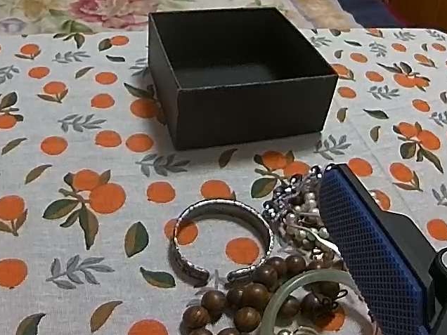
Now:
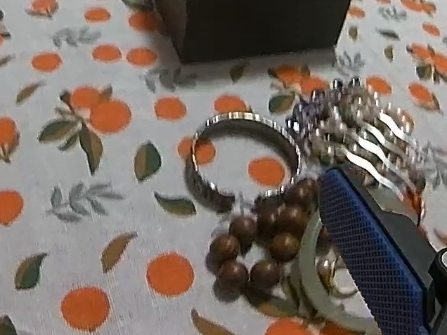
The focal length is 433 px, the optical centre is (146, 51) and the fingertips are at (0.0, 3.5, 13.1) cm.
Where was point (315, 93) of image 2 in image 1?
[295, 178]
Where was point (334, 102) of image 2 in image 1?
[311, 188]
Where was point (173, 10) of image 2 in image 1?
[168, 102]
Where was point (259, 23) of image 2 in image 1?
[246, 113]
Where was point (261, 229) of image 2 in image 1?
[230, 302]
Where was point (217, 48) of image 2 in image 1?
[207, 137]
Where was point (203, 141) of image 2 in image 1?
[187, 223]
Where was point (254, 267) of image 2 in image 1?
out of view
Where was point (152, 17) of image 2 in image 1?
[152, 104]
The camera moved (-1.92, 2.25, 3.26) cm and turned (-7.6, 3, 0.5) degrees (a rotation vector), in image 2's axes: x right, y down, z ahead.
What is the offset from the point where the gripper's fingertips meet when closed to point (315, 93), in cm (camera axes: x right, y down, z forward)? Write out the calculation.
In image 1: (295, 178)
Lens distortion: large, but it mostly cancels out here
With the camera's turn undone = (295, 178) rotated by (7.6, -3, -0.5) degrees = (267, 115)
Shift in x = 267 - 315 = -48 px
Pixels from centre = 267 - 146 = 121 px
Depth = (focal length * move right - pixels from centre * move ahead) / shift = (433 * (-1.92) - 121 * 3.26) / (-48) = (-831.36 - 394.46) / (-48) = -1225.82 / (-48) = 25.5 cm
Right of the camera: about 10.5 cm
Down from the camera: about 2.6 cm
From the fingertips = (right, down, depth) - fingertips = (10.5, 2.6, 25.5) - (0.0, 3.5, 13.1) = (10.5, -0.9, 12.4) cm
Is that point where the fingertips would close? no
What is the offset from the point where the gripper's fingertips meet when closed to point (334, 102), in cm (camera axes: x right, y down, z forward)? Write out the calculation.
In image 1: (311, 188)
Lens distortion: large, but it mostly cancels out here
With the camera's turn undone = (311, 188) rotated by (7.6, -3, -0.5) degrees = (282, 124)
Shift in x = 282 - 334 = -52 px
Pixels from centre = 282 - 146 = 136 px
Depth = (focal length * move right - pixels from centre * move ahead) / shift = (433 * (-1.92) - 136 * 3.26) / (-52) = (-831.36 - 443.36) / (-52) = -1274.72 / (-52) = 24.5 cm
Right of the camera: about 11.4 cm
Down from the camera: about 3.1 cm
From the fingertips = (right, down, depth) - fingertips = (11.4, 3.1, 24.5) - (0.0, 3.5, 13.1) = (11.4, -0.4, 11.4) cm
Is that point where the fingertips would close? no
